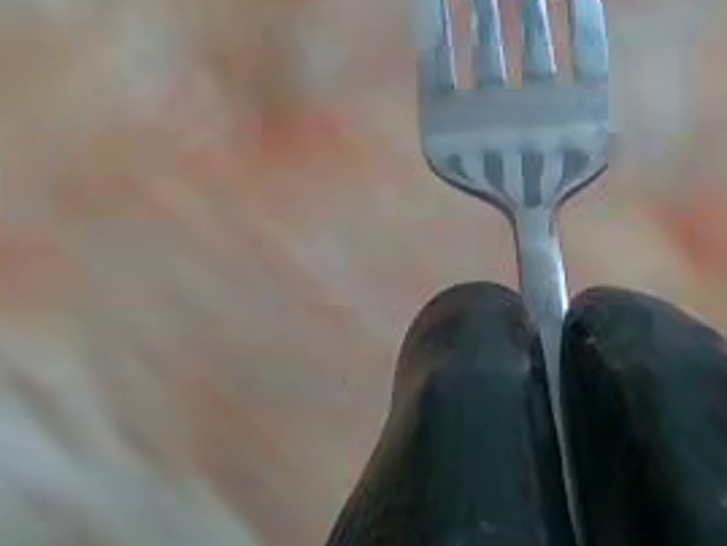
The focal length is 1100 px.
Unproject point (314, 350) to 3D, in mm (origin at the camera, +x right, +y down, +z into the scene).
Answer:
(-10, 16, 222)

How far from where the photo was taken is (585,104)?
125mm

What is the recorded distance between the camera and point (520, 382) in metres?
0.075

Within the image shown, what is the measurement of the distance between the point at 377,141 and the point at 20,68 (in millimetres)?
116

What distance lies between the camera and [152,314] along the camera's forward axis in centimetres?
23.4

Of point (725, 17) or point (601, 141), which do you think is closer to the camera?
point (601, 141)

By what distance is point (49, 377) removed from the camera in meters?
0.222

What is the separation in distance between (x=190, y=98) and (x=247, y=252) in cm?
7.5

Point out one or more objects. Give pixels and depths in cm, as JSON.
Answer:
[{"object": "fork", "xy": [517, 120], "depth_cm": 12.5}]

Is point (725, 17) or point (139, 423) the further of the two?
point (725, 17)

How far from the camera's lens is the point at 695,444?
0.067m

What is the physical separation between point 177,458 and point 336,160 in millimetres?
100

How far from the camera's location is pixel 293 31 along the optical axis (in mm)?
334

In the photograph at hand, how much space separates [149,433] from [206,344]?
0.025m

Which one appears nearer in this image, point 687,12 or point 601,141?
point 601,141

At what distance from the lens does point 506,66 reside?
0.450 feet

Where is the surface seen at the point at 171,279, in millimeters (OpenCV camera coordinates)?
(-42, 2, 243)

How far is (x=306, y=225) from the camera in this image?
0.255m
